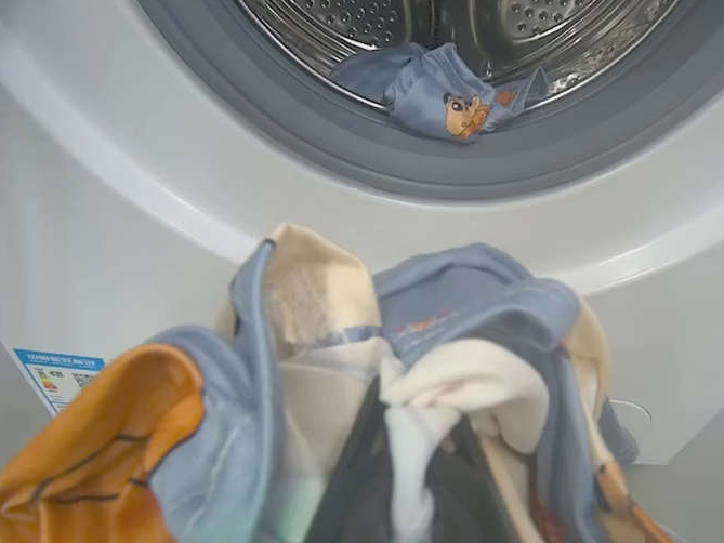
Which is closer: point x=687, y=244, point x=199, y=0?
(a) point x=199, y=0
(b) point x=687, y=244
(a)

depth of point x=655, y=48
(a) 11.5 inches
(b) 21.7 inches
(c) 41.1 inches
(a)

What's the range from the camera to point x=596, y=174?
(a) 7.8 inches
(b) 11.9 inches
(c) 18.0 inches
(b)

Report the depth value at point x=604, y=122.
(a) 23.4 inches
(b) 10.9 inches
(b)

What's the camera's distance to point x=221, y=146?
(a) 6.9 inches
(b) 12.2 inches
(b)

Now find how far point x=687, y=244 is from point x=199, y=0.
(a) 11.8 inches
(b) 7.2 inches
(a)

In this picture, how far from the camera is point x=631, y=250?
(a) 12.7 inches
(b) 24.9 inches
(a)

